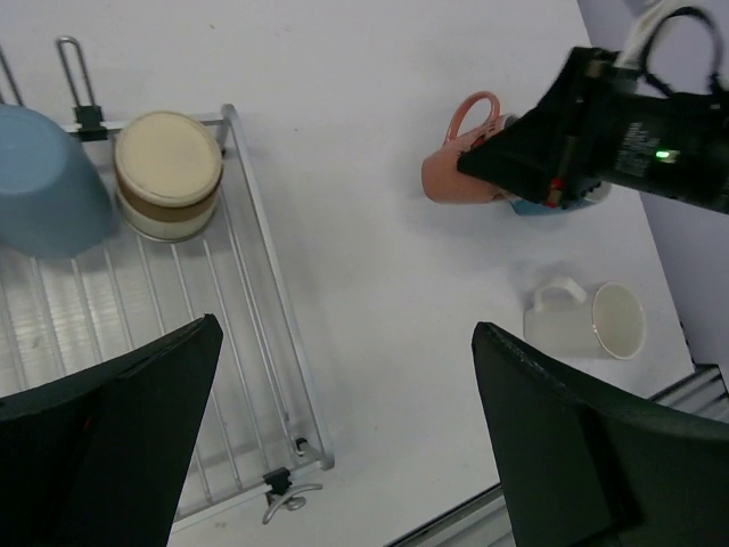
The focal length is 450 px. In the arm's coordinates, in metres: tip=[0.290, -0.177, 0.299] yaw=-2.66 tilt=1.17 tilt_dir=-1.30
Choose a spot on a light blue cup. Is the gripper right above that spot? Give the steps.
Light blue cup: at (54, 196)
Going straight down, the gripper lands at: (219, 362)
Offset right in the image ≈ -0.117 m
Offset up in the image ≈ 0.081 m
Image right, in the arm's axes = (cos(yaw), sin(yaw)) = (cos(-2.66), sin(-2.66)) = (-0.886, -0.463)
Image up, in the arm's axes = (-sin(yaw), cos(yaw)) = (0.463, -0.886)
Move = offset right × image right + offset up × image up = -0.117 × (-0.886, -0.463) + 0.081 × (0.463, -0.886) = (0.141, -0.018) m
New position = tip + move = (0.290, -0.177) + (0.141, -0.018) = (0.431, -0.195) m
Length of the move = √(0.141² + (-0.018)²) = 0.142 m
Lined up (within 0.02 m)? 0.142 ≥ 0.02, so no
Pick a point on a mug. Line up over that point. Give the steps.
Mug: at (590, 333)
Going straight down, the gripper lands at: (219, 362)
Offset right in the image ≈ 0.351 m
Offset up in the image ≈ 0.035 m
Image right, in the arm's axes = (cos(yaw), sin(yaw)) = (cos(-2.66), sin(-2.66)) = (-0.886, -0.463)
Image up, in the arm's axes = (-sin(yaw), cos(yaw)) = (0.463, -0.886)
Move = offset right × image right + offset up × image up = 0.351 × (-0.886, -0.463) + 0.035 × (0.463, -0.886) = (-0.295, -0.194) m
New position = tip + move = (0.290, -0.177) + (-0.295, -0.194) = (-0.005, -0.371) m
Length of the move = √((-0.295)² + (-0.194)²) = 0.353 m
Already lined up (within 0.02 m)? 0.353 ≥ 0.02, so no
